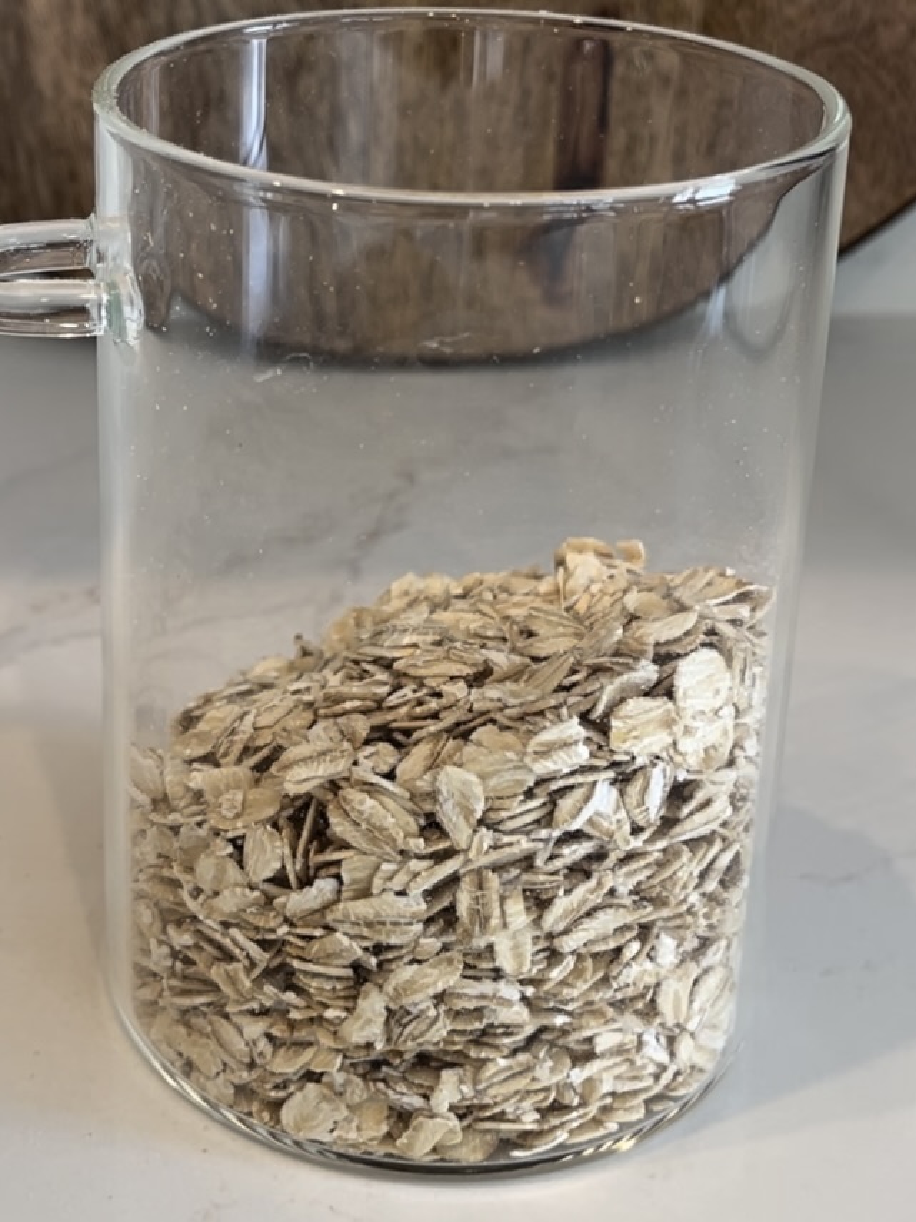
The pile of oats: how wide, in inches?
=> Roughly 2.7 inches.
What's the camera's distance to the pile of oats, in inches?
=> Roughly 12.0 inches.
